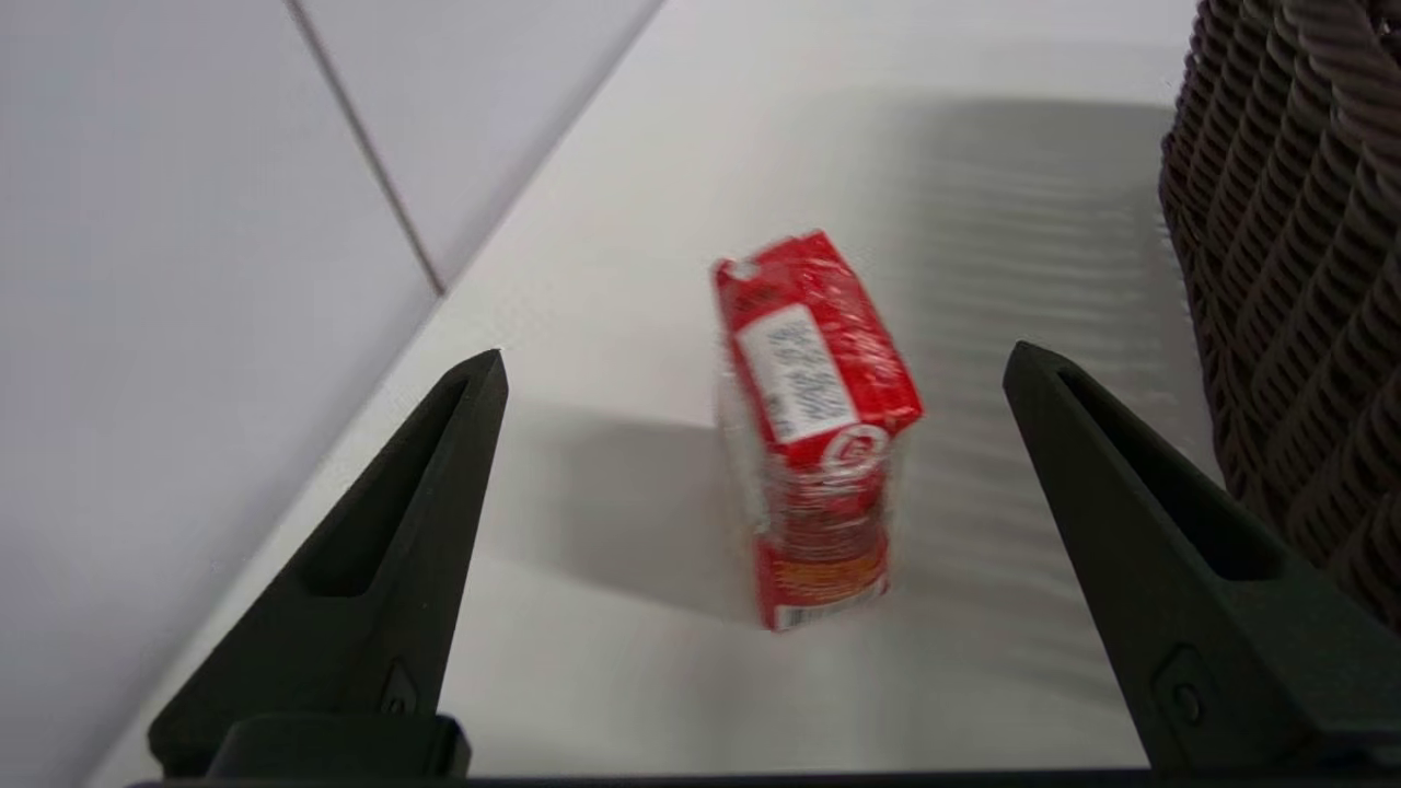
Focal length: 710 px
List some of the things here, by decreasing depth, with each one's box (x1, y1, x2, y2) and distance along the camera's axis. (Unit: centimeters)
brown woven basket: [1160, 0, 1401, 630], 17.6 cm
red white box: [714, 232, 923, 630], 11.7 cm

